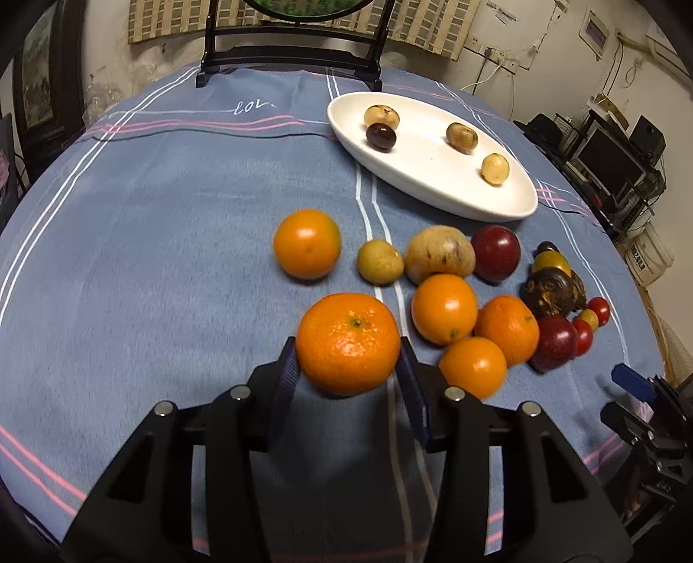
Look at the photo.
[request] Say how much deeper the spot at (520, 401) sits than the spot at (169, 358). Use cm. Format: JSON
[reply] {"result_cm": 2.2}
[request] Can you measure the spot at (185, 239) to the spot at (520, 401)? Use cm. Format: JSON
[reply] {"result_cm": 23.8}
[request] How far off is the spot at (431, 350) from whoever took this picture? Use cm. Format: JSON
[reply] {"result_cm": 14.2}
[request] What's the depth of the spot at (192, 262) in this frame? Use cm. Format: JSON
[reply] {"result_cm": 14.1}
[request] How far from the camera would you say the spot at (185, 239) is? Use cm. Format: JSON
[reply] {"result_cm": 14.9}
